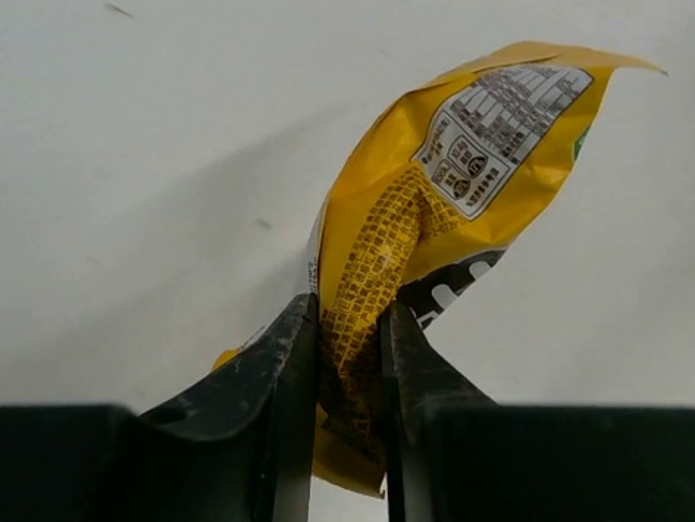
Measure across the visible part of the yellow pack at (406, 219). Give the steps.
Physical size ≈ 4.3 cm
Edges: (339, 175), (484, 270)
Apparent size = √((484 − 339)² + (270 − 175)²) = 173 px
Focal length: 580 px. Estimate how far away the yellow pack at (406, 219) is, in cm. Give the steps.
Distance = focal length × physical size ÷ apparent size = 580 × 4.3 ÷ 173 = 14.4 cm
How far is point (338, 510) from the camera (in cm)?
21.7
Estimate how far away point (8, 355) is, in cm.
20.1
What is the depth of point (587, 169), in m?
0.31
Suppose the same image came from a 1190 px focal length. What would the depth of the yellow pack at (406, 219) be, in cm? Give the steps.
Distance = focal length × physical size ÷ apparent size = 1190 × 4.3 ÷ 173 = 29.6 cm
